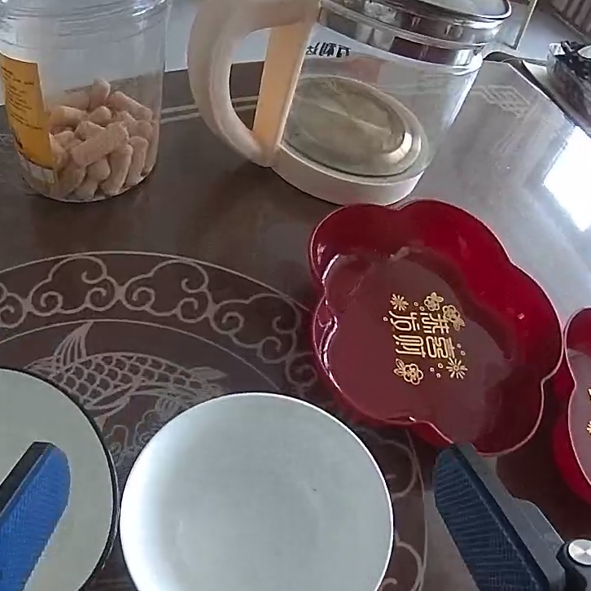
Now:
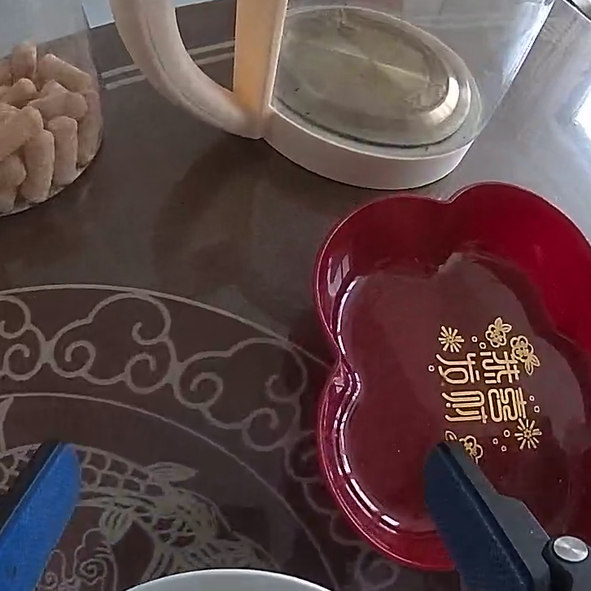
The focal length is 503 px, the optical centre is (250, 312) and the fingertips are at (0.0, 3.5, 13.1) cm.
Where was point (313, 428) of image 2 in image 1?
[306, 351]
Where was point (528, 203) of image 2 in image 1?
[456, 215]
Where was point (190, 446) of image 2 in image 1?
[221, 357]
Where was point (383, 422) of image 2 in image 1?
[352, 351]
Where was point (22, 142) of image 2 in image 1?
[113, 149]
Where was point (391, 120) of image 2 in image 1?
[361, 158]
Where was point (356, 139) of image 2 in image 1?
[336, 169]
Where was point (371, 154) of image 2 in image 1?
[346, 179]
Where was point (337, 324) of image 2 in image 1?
[322, 287]
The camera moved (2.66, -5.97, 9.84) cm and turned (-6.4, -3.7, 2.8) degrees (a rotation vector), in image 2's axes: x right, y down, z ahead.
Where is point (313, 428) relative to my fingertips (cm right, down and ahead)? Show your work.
In image 1: (306, 351)
Lens distortion: small
Without the rotation = (306, 351) rotated by (6.4, 3.7, -2.8) degrees = (340, 291)
Shift in y = 291 - 428 = -137 px
Pixels from centre = 291 - 312 = -21 px
Depth = (focal length × move down - pixels from centre × move ahead) / shift = (503 × (-5.97) - (-21) × 9.84) / (-137) = (-3002.91 - (-206.64)) / (-137) = -2796.27 / (-137) = 20.4 cm
Right of the camera ≈ 2.7 cm
Down from the camera ≈ 4.8 cm
From the fingertips = (right, down, depth) - fingertips = (2.7, 4.8, 20.4) - (0.0, 3.5, 13.1) = (2.7, 1.3, 7.3) cm
Would the fingertips close on that exact spot? no
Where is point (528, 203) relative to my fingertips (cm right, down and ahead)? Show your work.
In image 1: (456, 215)
Lens distortion: noticeable, but triangulation still works here
Without the rotation = (456, 215) rotated by (6.4, 3.7, -2.8) degrees = (495, 140)
Shift in y = 140 - 203 = -63 px
Pixels from centre = 140 - 312 = -172 px
Depth = (focal length × move down - pixels from centre × move ahead) / shift = (503 × (-5.97) - (-172) × 9.84) / (-63) = (-3002.91 - (-1692.48)) / (-63) = -1310.43 / (-63) = 20.8 cm
Right of the camera ≈ 13.2 cm
Down from the camera ≈ -5.1 cm
From the fingertips = (right, down, depth) - fingertips = (13.2, -5.1, 20.8) - (0.0, 3.5, 13.1) = (13.2, -8.6, 7.7) cm
Would the fingertips close on that exact spot? no
